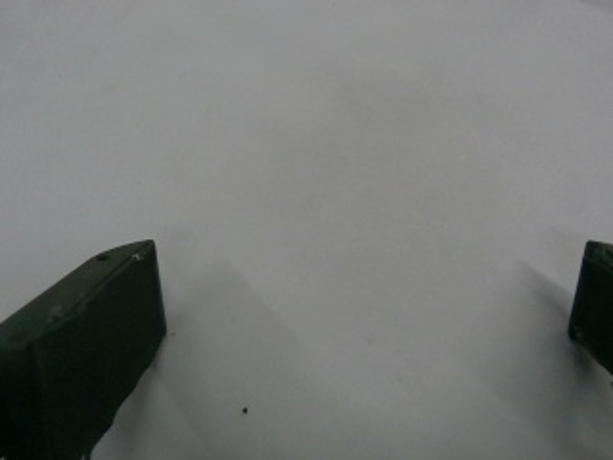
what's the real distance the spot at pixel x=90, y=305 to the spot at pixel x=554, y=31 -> 16 centimetres
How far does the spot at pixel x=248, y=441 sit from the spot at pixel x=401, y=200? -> 7 centimetres
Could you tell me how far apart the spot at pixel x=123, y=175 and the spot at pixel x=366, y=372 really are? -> 8 centimetres
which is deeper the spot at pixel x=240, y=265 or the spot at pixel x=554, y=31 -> The spot at pixel x=554, y=31
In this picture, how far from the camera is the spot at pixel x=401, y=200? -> 11 centimetres
